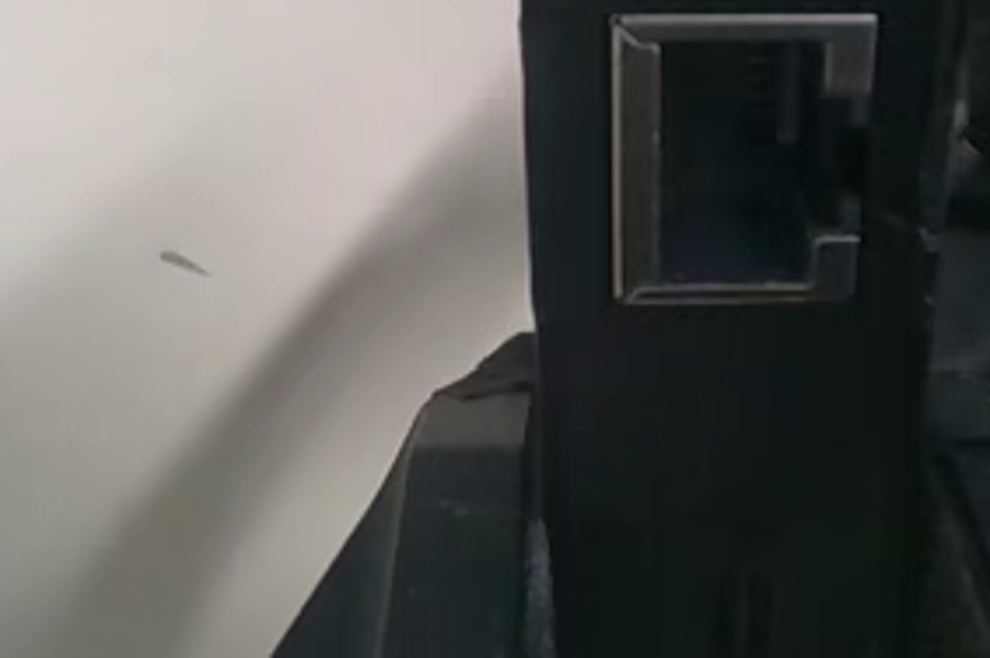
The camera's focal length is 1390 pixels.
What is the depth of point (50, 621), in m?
0.17
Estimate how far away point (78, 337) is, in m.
0.21
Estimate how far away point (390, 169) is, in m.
0.28
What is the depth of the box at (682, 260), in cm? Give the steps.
Physical size ≈ 2.1 cm
Endpoints: (529, 260), (932, 260)
Size in pixels = 932 - 529 = 403 px
Depth = focal length × physical size / size in pixels = 1390 × 2.1 / 403 = 7.2 cm
